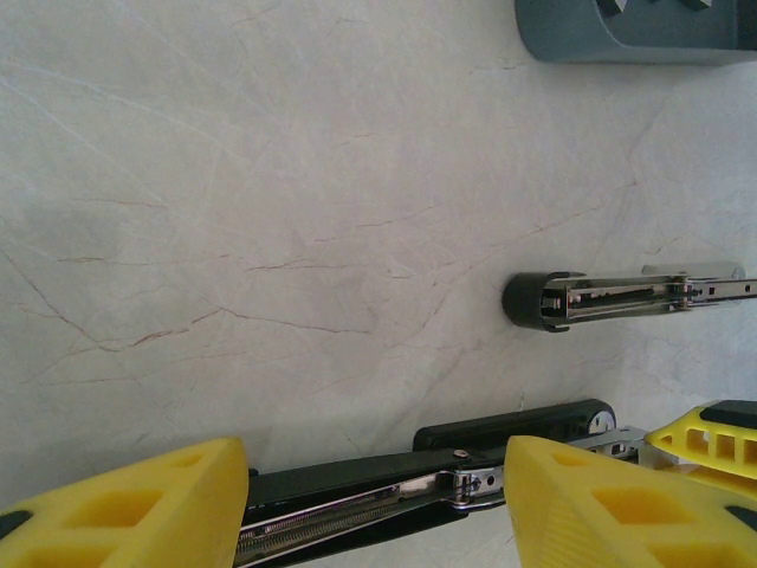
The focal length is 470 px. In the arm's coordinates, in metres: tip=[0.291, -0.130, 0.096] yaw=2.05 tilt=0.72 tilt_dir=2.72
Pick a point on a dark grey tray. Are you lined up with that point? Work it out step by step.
Dark grey tray: pixel (561, 30)
Spot straight below the gripper: (242, 383)
Gap right in the picture ≈ 0.134 m
Gap up in the picture ≈ 0.143 m
Picture right, in the arm's axes = (cos(yaw), sin(yaw)) = (cos(2.05), sin(2.05)) = (-0.461, 0.887)
Picture up, in the arm's axes = (-sin(yaw), cos(yaw)) = (-0.887, -0.461)
Move = gap right × picture right + gap up × picture up = 0.134 × (-0.461, 0.887) + 0.143 × (-0.887, -0.461) = (-0.189, 0.053) m
New position = tip + move = (0.291, -0.130) + (-0.189, 0.053) = (0.102, -0.077) m
Distance to move = √((-0.189)² + 0.053²) = 0.196 m
Lined up (within 0.02 m)? 0.196 ≥ 0.02, so no
